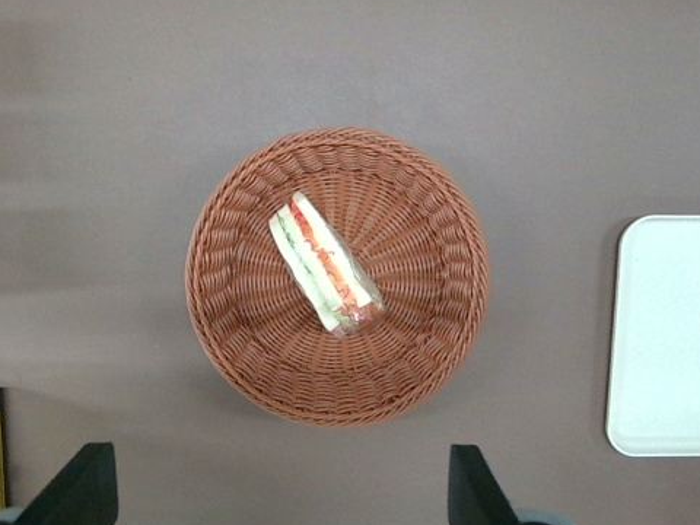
range to the spot at (x=640, y=512): 647 mm
Euclidean the spot at (x=305, y=403)–the spot at (x=630, y=197): 402 mm
depth reading for the sandwich: 498 mm
distance from camera to the round reddish-brown basket at (x=223, y=315): 574 mm
